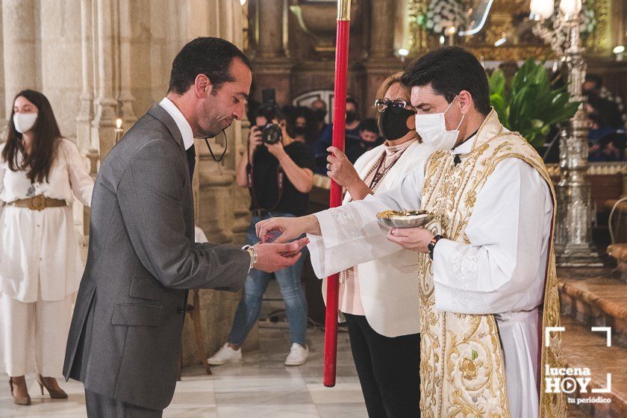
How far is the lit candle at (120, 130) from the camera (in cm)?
518.8
